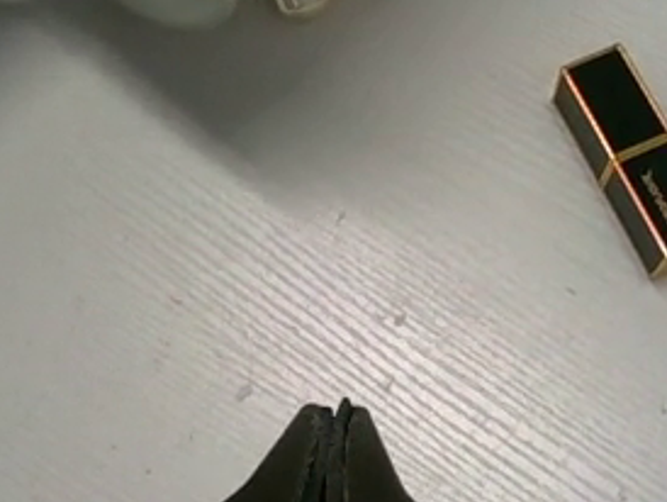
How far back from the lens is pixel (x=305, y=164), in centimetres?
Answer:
33.8 cm.
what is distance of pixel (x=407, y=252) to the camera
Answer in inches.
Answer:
12.7 in.
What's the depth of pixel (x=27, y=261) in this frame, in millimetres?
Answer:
334 mm.
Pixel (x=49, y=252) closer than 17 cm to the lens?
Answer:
No.
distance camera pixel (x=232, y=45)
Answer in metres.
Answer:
0.356 m.
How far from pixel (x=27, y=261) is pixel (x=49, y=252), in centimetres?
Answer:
0.8 cm.
